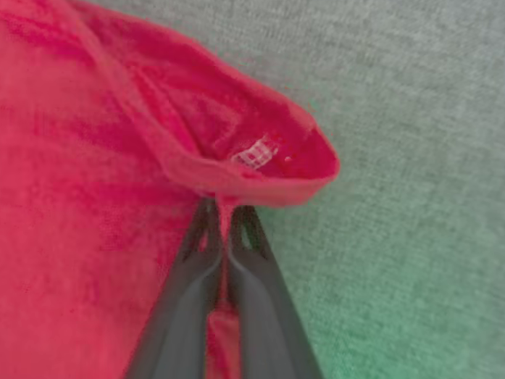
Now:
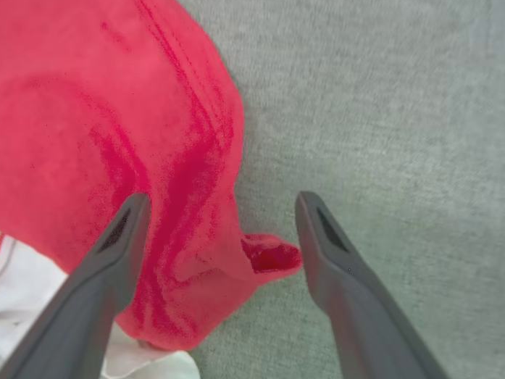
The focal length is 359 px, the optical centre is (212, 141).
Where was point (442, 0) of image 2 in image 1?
out of view
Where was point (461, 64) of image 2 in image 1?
out of view
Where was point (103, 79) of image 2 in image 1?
out of view
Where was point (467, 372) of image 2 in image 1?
out of view
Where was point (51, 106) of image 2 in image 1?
out of view
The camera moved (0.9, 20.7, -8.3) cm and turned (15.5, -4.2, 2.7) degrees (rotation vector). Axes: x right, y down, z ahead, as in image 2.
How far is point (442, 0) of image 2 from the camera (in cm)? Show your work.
Same point in image 1: out of view, so can't triangulate
Depth ~ 14.3 cm
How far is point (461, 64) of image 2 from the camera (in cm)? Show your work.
Same point in image 1: out of view, so can't triangulate
Depth ~ 13.7 cm
